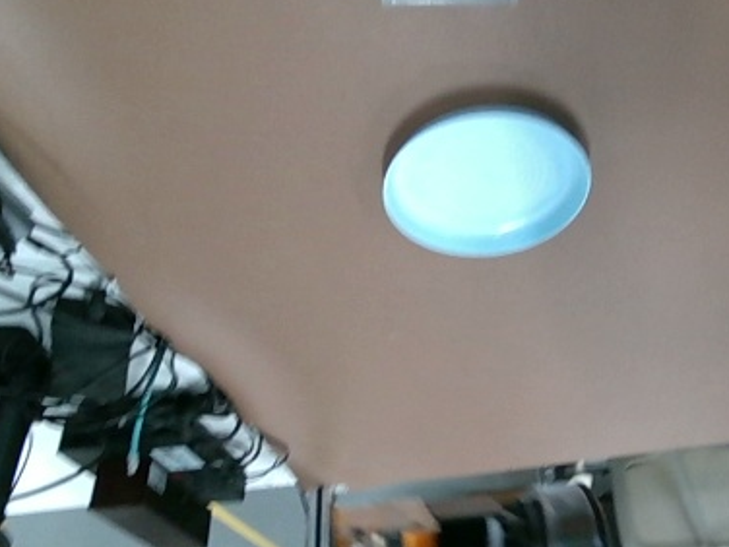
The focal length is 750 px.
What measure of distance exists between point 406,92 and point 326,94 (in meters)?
0.063

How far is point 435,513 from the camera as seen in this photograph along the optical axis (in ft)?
1.063

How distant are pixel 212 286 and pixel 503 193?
334mm

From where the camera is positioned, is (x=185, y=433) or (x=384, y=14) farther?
(x=185, y=433)

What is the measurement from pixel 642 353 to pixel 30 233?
2.379 ft

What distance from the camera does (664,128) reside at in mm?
625

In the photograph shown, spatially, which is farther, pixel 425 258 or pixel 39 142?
pixel 425 258

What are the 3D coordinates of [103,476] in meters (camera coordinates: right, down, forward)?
(-0.382, 0.302, 1.160)

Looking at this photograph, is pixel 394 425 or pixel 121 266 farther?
pixel 394 425

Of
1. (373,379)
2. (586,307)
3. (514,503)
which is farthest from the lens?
(373,379)

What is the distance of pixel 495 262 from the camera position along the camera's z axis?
31.05 inches

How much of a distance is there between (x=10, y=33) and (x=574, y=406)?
32.91 inches

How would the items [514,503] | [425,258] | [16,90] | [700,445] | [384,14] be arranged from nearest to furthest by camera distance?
[514,503] < [384,14] < [16,90] < [425,258] < [700,445]

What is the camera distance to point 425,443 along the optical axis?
3.880 ft

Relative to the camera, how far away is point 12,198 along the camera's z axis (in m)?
0.738

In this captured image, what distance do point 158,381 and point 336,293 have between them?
32.0 cm

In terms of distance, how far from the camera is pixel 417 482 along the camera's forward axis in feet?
4.352

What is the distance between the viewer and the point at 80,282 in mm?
856

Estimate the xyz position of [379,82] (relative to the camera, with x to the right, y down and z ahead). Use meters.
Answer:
(0.013, -0.149, 0.598)

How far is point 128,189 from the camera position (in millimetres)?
711

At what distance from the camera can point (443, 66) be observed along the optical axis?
0.582 metres

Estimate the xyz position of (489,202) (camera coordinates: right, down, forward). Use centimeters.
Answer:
(12.0, -6.7, 70.8)

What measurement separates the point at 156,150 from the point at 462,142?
0.855 ft
